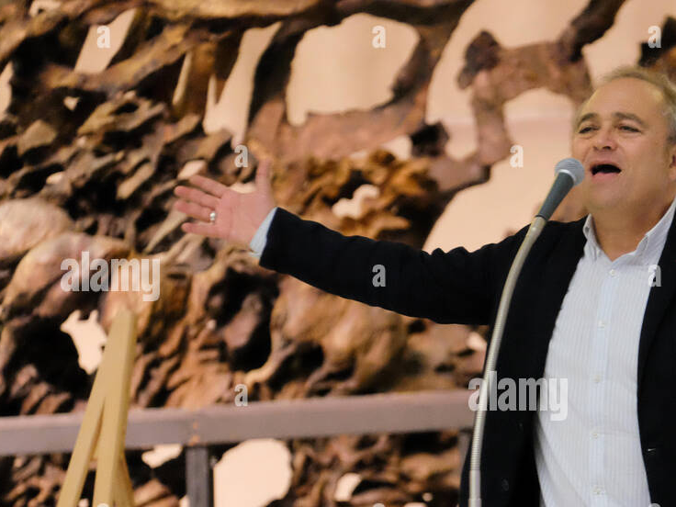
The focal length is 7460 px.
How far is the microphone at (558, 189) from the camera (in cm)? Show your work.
Opposite edges: (574, 158), (548, 220)
Actual size across the line of sight ≈ 10.4 cm
Size in the image = sqrt((574 - 548)^2 + (220 - 158)^2) = 67 px
Depth = focal length * actual size / size in the image = 7460 * 10.4 / 67 = 1158.0 cm
